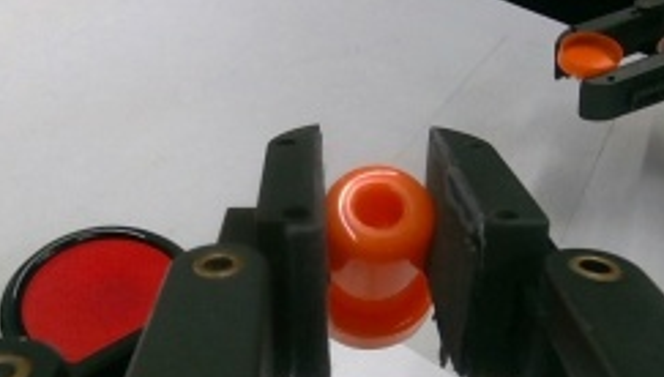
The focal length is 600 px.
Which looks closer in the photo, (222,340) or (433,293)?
(222,340)

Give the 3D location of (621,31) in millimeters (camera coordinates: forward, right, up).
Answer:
(283, 136, 73)

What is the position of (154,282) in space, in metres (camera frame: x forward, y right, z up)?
(0.216, -0.065, -0.035)

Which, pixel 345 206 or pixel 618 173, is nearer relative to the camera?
pixel 345 206

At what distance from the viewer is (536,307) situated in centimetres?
7.7

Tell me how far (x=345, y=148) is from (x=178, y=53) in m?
0.118

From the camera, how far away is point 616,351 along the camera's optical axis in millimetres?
60

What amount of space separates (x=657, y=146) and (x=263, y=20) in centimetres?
26.2

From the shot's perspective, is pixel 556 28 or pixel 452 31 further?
pixel 556 28

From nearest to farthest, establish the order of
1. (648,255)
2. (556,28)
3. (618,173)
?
1. (648,255)
2. (618,173)
3. (556,28)

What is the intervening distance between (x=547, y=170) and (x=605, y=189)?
33 mm

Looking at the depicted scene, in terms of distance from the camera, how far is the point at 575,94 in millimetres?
399

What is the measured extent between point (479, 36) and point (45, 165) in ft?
0.999

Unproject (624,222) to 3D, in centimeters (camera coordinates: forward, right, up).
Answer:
(30.9, 15.3, -1.8)

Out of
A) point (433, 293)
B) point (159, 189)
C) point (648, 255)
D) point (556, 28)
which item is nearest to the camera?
point (433, 293)

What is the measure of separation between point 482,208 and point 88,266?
17.5 centimetres

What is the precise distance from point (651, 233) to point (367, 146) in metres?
0.154

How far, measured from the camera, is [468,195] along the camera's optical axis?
8.8cm

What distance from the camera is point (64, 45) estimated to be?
33.8cm

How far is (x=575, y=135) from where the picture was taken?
0.362m

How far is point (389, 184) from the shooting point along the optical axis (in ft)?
0.337

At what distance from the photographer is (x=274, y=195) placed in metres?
0.087

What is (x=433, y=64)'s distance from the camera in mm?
394
